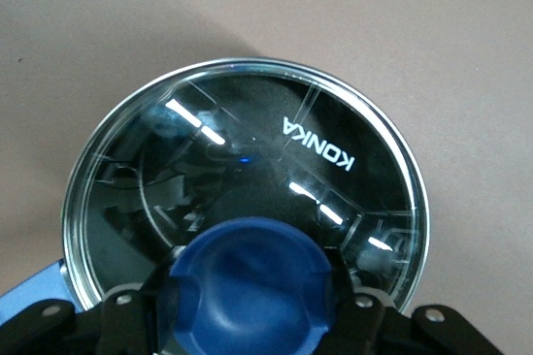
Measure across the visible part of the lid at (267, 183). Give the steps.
True size: about 15.6 cm
Edge pixels: (69, 182), (422, 184)
Apparent size = sqrt((422 - 69)^2 + (184 - 182)^2) = 353 px
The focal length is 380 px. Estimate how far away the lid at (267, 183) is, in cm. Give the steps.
Depth = focal length * true size / apparent size = 380 * 15.6 / 353 = 16.8 cm
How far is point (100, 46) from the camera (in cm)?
23.8
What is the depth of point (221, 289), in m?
0.138
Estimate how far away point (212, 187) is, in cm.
17.6
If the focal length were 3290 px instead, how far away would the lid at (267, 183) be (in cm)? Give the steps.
Depth = focal length * true size / apparent size = 3290 * 15.6 / 353 = 145.4 cm
